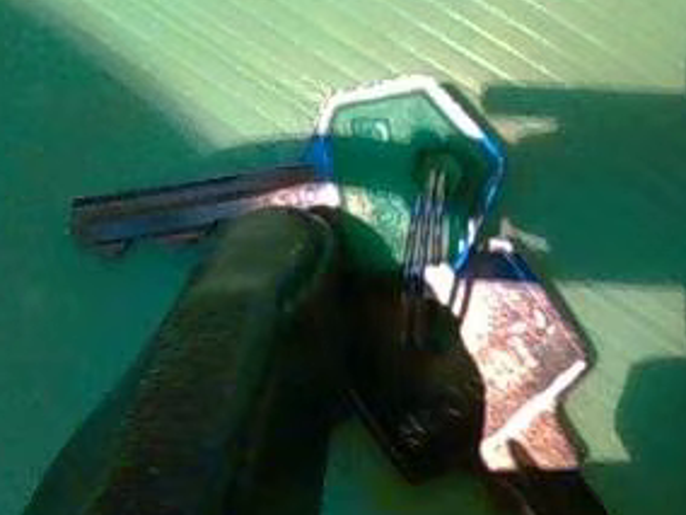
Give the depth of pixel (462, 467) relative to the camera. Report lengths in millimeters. 104 millimeters
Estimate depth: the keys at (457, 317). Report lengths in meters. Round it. 0.10 meters
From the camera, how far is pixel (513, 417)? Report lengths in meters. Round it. 0.10 meters
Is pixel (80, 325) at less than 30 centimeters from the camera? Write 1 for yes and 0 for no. 1
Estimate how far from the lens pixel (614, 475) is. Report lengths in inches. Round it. 4 inches
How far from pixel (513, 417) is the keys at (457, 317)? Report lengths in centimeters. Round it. 1 centimeter
